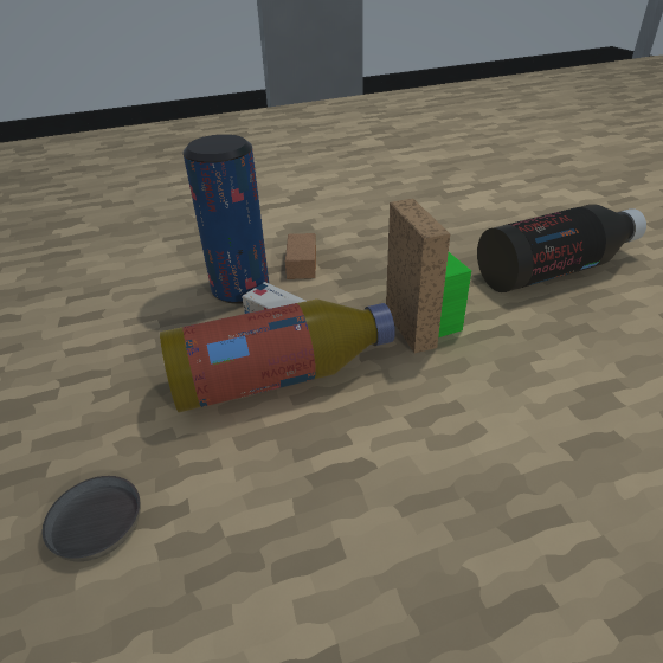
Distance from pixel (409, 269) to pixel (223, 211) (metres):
0.151 metres
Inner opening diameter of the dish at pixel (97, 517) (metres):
0.050 metres
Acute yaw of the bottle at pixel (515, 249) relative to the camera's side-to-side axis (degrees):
23 degrees
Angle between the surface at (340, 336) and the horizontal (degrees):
60 degrees
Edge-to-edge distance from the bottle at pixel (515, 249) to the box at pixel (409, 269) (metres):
0.083 metres
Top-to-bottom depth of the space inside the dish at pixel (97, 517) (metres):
0.006 metres
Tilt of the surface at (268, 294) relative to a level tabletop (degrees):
0 degrees
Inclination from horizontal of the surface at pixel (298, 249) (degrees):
0 degrees
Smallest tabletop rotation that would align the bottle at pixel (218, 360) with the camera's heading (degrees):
73 degrees
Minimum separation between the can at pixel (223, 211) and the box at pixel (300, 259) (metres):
0.017 metres
